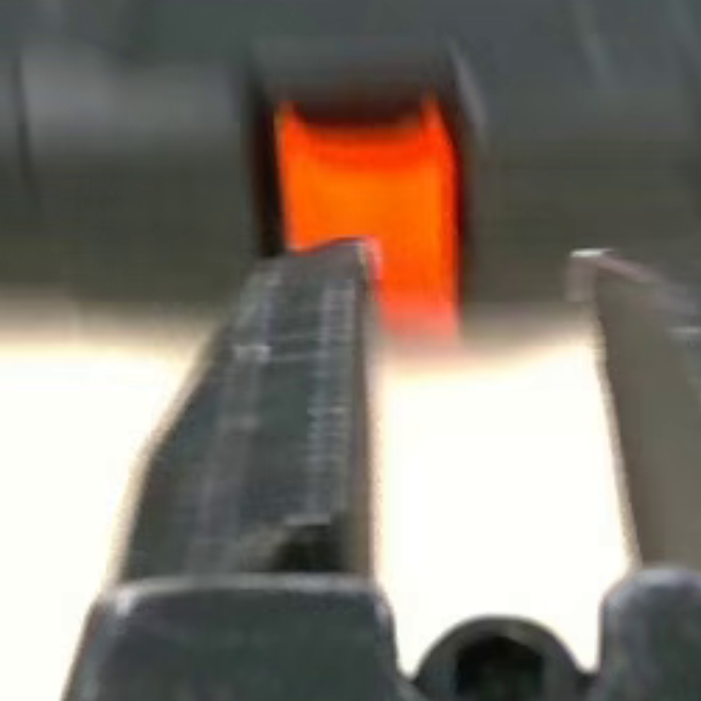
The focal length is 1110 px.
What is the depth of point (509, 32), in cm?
19.8
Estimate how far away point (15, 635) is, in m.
0.18
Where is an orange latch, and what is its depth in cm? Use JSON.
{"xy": [378, 180], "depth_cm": 18.9}
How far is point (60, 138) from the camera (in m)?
0.19
